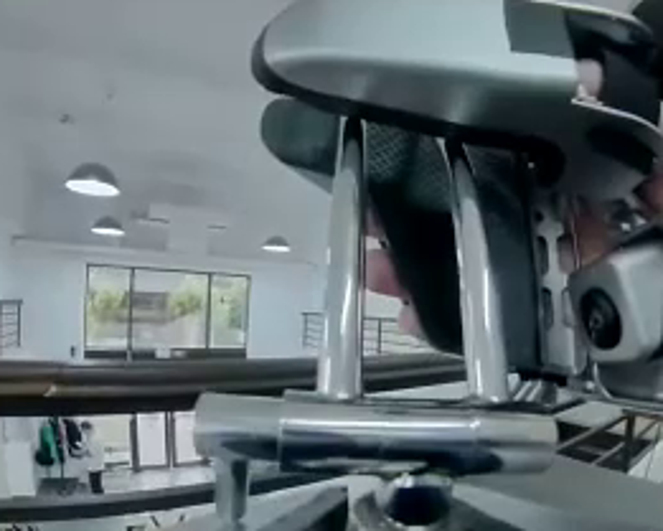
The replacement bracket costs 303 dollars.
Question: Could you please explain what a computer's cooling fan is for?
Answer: It moves air through the computer to carry heat away from its components.

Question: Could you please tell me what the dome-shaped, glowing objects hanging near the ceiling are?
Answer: They are hanging ceiling lamps.

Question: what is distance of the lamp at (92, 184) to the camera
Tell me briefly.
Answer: Maybe 11.4 ft.

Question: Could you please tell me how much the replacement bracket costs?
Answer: The replacement bracket costs 303 dollars.

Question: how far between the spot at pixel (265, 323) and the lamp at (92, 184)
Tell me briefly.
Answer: About 16.3 ft apart.

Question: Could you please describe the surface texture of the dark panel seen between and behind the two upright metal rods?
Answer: It has a fine, mesh-like textured pattern.

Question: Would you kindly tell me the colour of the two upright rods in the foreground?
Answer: Shiny silver

